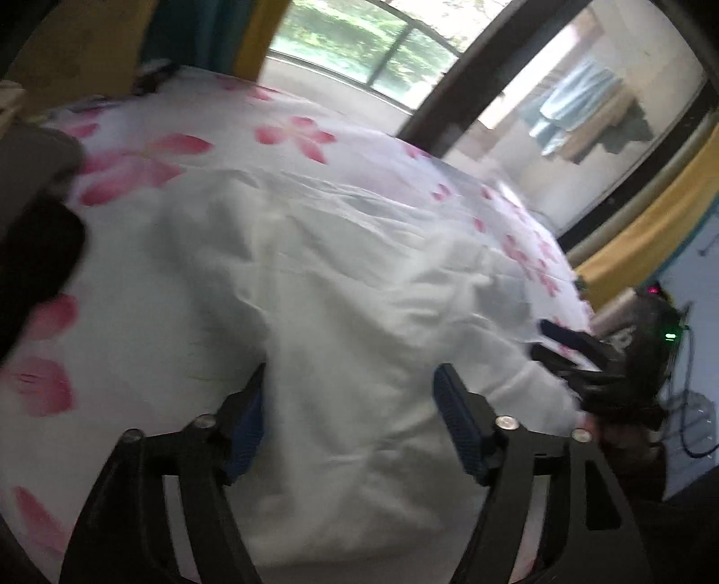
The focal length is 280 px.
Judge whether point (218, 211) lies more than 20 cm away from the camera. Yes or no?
no

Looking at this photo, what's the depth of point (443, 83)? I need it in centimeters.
36.3

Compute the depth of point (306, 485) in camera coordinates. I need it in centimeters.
9.3

